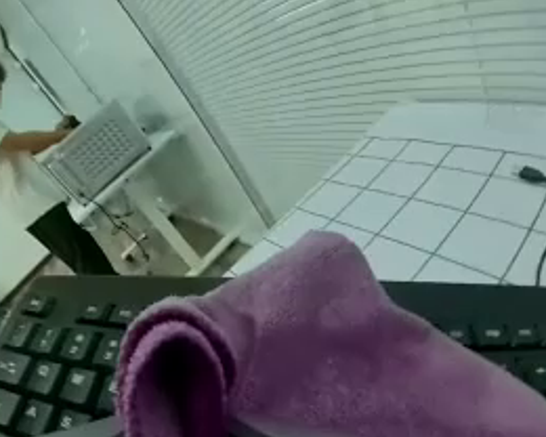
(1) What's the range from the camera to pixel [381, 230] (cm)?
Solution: Approximately 37.1 centimetres.
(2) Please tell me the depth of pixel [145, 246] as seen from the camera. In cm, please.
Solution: I'd say 241.2 centimetres.
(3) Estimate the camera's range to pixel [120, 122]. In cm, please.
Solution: The depth is 123.5 centimetres.
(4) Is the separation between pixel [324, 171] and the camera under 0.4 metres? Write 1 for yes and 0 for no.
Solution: 0
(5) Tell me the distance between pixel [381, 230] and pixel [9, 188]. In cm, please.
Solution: It's about 164.0 centimetres.
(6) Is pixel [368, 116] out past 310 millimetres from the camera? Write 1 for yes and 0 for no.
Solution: 1
